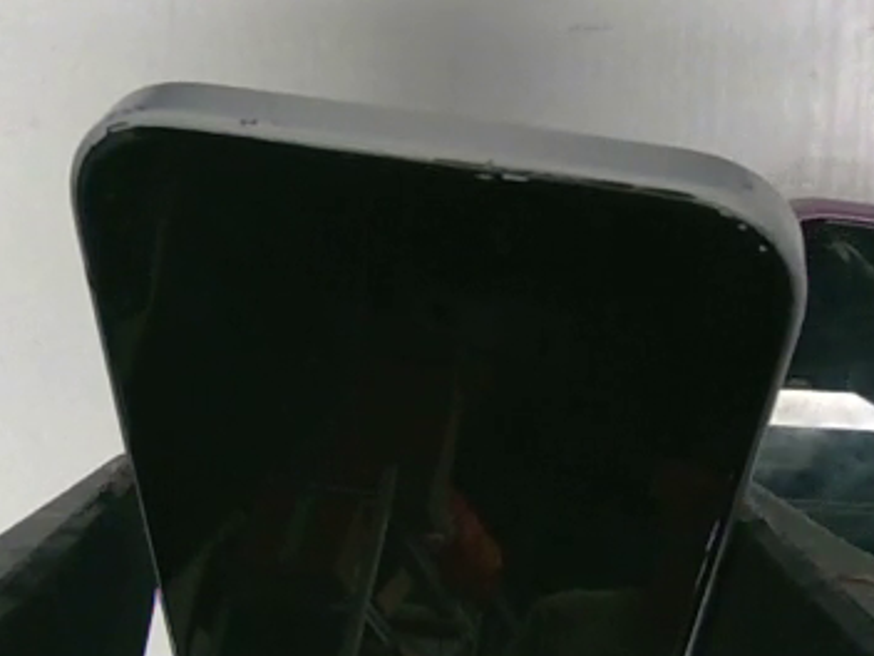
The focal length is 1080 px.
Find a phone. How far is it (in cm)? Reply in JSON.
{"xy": [453, 321], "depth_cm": 10.7}
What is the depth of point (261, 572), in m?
0.136
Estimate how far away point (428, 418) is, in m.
0.116
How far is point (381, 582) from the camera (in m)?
0.133
